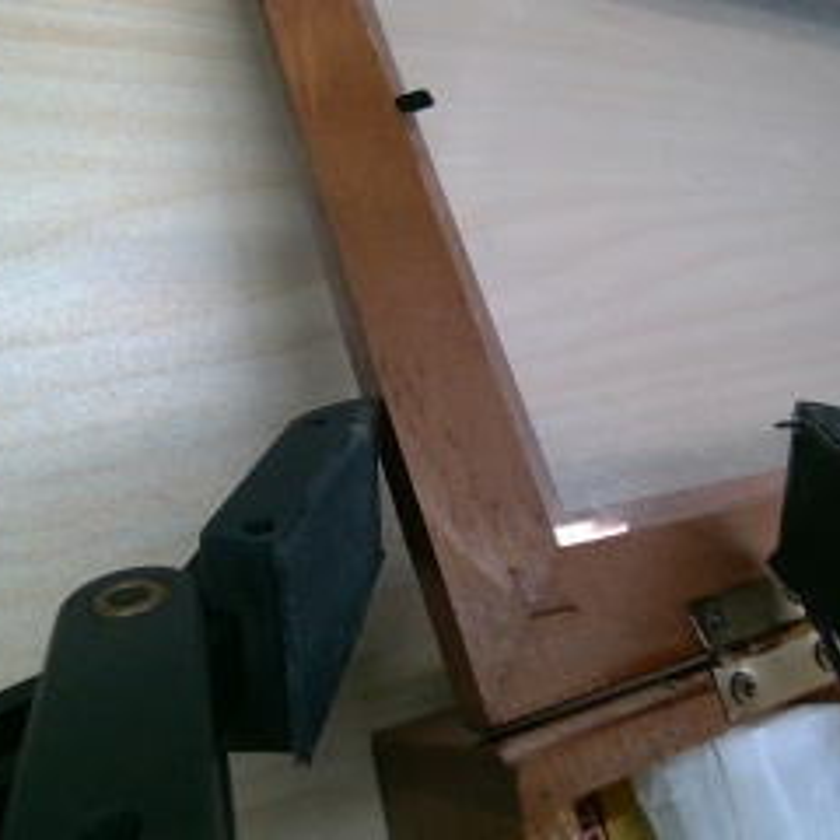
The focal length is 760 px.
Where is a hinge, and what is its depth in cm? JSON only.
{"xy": [754, 635], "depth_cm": 10.2}
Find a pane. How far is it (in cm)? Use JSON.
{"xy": [771, 225], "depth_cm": 21.4}
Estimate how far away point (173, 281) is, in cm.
13.2
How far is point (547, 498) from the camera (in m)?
0.103
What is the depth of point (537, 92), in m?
0.188
